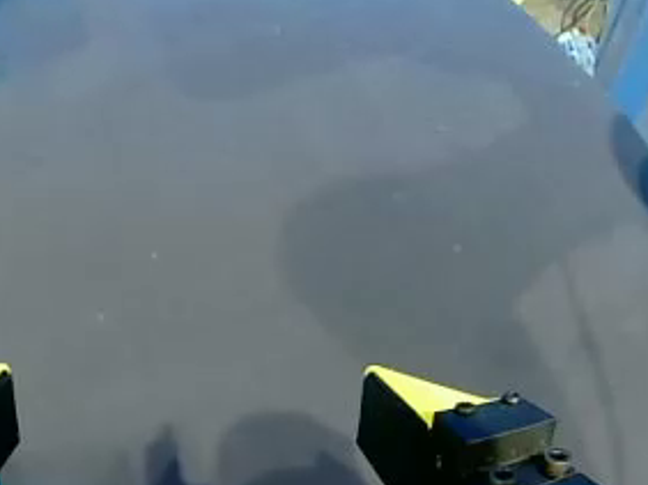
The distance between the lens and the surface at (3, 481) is 24.7 cm.
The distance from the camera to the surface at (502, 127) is 42.1 cm.
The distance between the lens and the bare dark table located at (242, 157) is 38.8 cm.
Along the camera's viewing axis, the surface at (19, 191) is 35.8 cm out.
